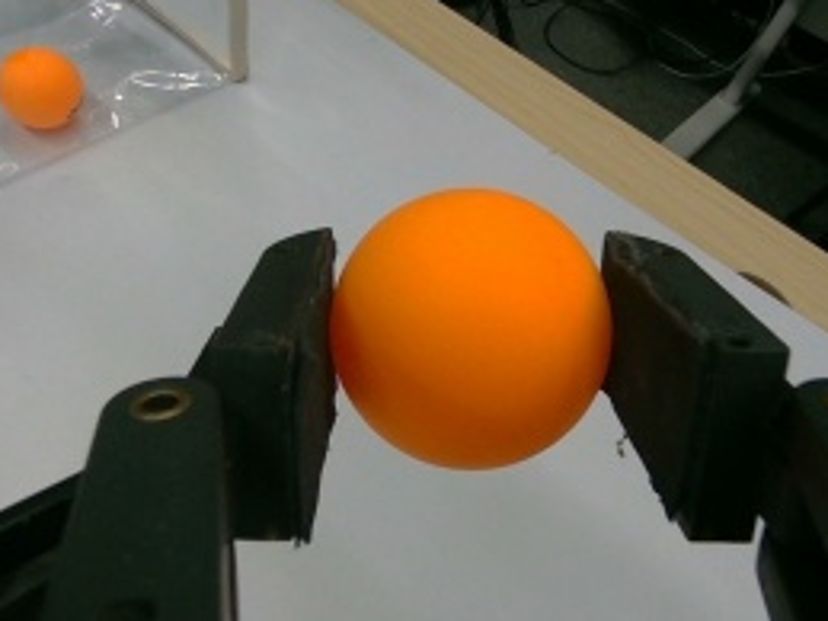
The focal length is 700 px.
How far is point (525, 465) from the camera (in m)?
0.29
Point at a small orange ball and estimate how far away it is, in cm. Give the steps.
Pixel: (36, 81)
Edge pixels: (20, 123), (56, 51)
Size in pixels = √((56 - 20)² + (123 - 51)²) = 80 px
True size ≈ 4.0 cm
Distance = focal length · true size / size in pixels = 700 · 4.0 / 80 = 35.0 cm
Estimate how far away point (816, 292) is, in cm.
41.9
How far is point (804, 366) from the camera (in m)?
0.35
